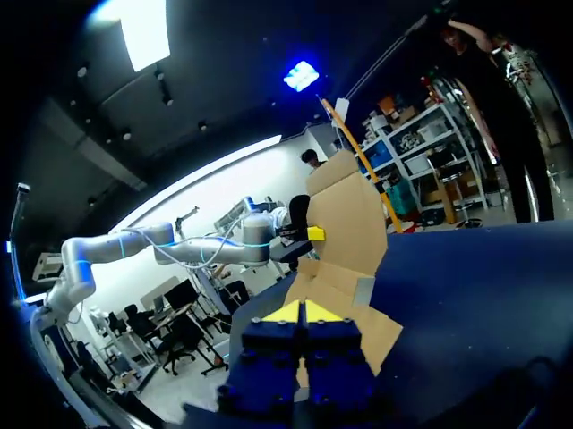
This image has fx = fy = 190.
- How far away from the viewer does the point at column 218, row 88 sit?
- Roughly 2.04 metres.
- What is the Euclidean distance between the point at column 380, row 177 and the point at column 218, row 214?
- Roughly 2.96 metres.
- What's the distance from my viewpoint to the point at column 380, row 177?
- Roughly 3.00 metres.
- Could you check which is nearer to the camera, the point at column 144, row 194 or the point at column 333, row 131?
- The point at column 144, row 194.
